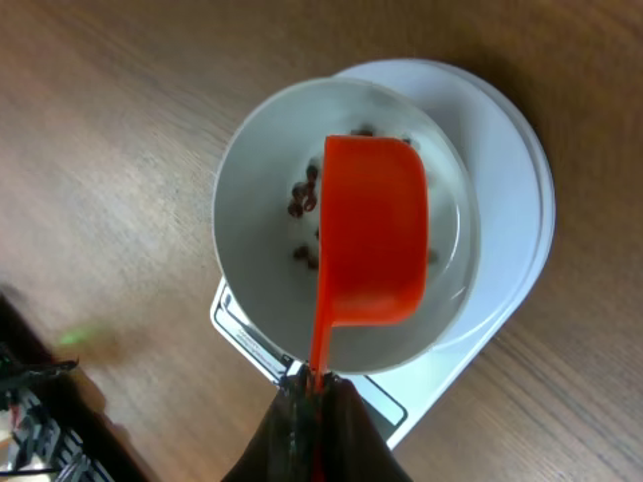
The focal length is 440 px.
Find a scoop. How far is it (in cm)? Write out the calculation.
Location: (373, 272)
Opposite edges: (320, 261), (424, 268)
Size in the image = √((424 - 320)² + (268 - 261)²) = 104 px
True size ≈ 2.9 cm
Depth = focal length · true size / size in the image = 440 · 2.9 / 104 = 12.3 cm
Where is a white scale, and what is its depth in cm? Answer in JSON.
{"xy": [482, 122], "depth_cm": 18.5}
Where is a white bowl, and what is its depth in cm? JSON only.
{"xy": [324, 107], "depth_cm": 18.7}
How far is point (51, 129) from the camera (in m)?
0.393
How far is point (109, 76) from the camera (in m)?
0.346
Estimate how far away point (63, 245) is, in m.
0.414
